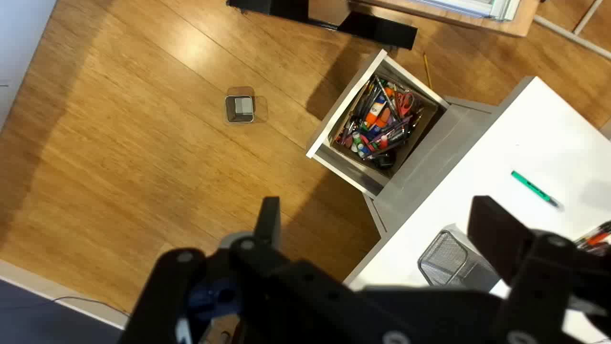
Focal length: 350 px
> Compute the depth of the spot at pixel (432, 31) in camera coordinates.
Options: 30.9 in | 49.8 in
49.8 in
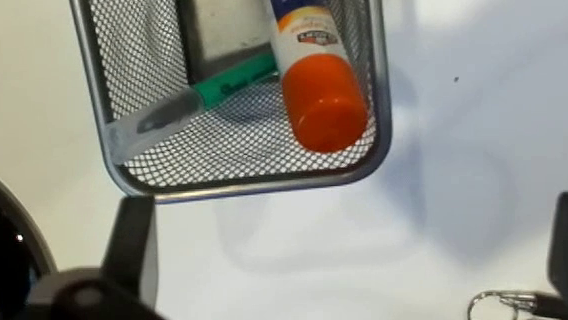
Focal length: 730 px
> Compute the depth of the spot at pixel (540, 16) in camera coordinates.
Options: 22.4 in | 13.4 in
13.4 in
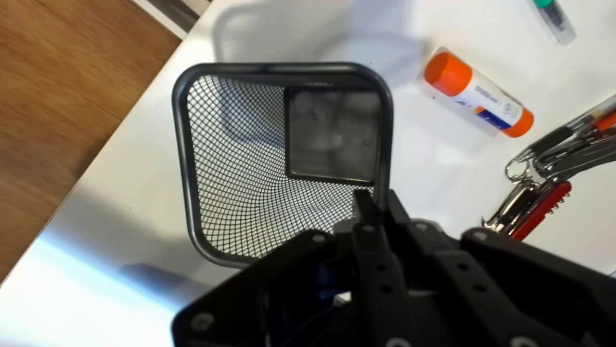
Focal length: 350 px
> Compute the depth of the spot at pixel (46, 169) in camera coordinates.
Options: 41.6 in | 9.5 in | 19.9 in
41.6 in
